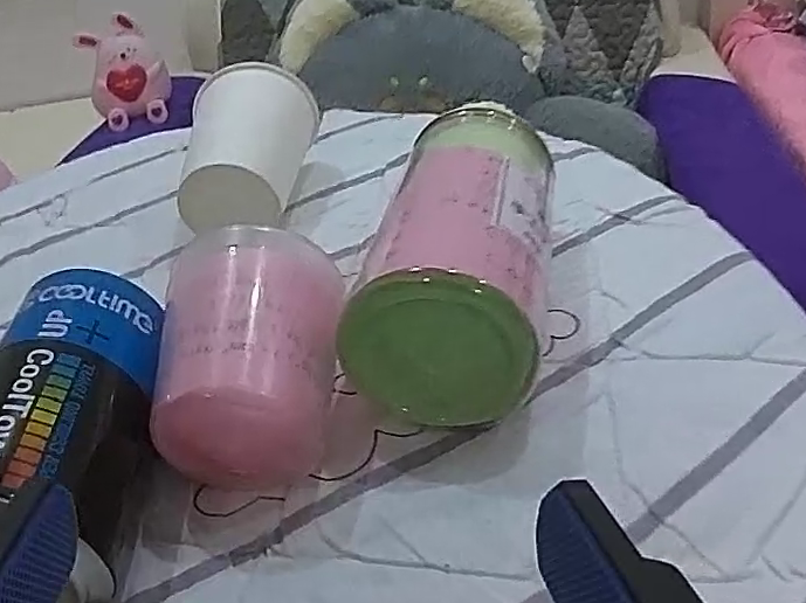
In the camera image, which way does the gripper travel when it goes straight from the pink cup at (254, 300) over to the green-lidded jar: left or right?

right

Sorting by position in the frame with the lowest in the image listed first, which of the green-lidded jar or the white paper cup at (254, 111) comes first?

the green-lidded jar

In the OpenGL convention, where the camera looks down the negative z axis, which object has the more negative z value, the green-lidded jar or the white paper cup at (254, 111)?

the white paper cup

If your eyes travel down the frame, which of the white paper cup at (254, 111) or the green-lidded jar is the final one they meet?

the green-lidded jar

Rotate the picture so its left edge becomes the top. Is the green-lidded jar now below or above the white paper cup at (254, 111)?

below

